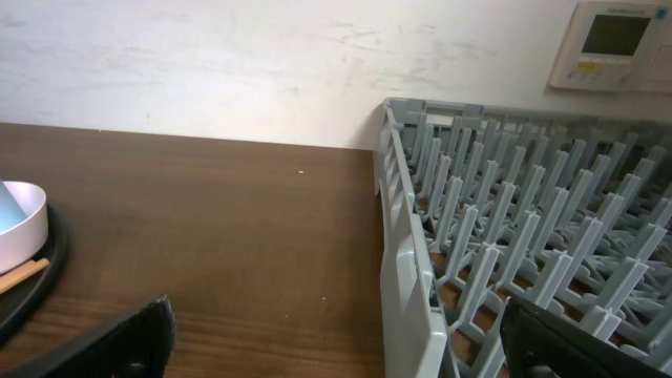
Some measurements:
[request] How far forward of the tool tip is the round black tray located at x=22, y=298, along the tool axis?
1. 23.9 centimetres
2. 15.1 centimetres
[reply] 2
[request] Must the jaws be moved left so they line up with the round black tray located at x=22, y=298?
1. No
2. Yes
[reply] 2
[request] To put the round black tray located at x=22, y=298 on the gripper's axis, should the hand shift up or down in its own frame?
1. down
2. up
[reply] 1
